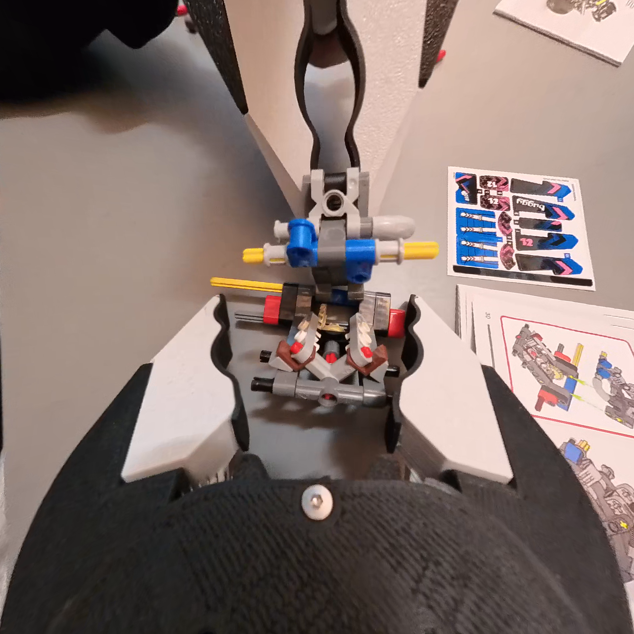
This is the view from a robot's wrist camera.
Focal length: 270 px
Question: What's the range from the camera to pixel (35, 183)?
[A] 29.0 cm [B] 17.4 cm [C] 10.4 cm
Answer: B

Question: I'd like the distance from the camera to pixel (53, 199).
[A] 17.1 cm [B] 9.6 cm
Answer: A

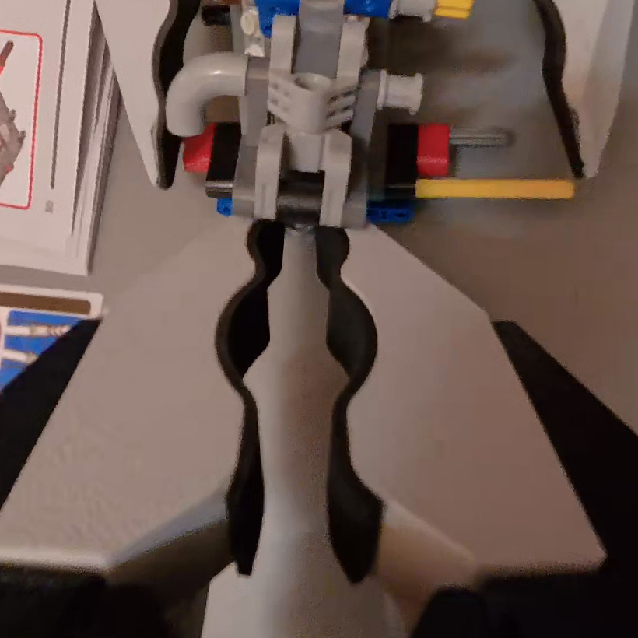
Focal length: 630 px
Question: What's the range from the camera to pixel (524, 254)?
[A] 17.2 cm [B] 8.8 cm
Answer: A

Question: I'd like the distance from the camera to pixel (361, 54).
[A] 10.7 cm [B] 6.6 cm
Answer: A

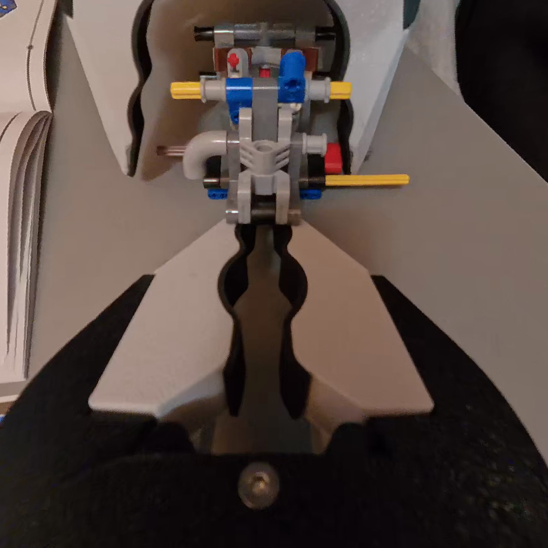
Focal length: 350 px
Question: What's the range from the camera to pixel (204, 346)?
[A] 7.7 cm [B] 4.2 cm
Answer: A

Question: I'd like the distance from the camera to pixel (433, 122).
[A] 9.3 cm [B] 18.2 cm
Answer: B

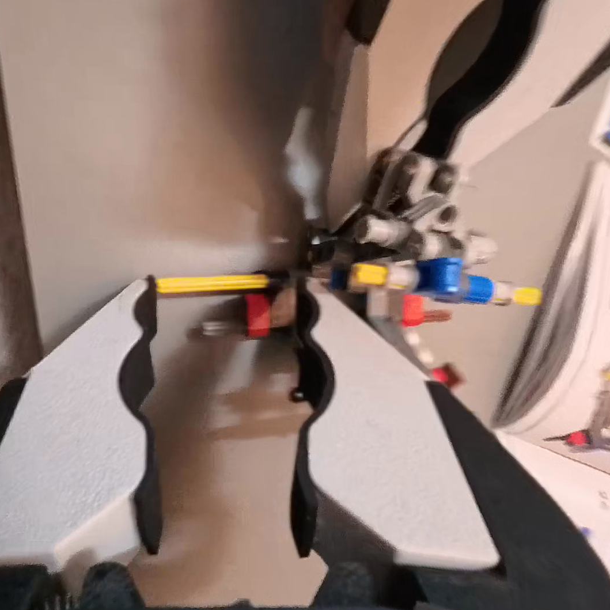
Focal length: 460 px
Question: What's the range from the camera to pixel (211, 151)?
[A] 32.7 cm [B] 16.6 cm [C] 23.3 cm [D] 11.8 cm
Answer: B

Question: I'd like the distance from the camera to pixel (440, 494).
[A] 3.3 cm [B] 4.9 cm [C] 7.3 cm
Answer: C

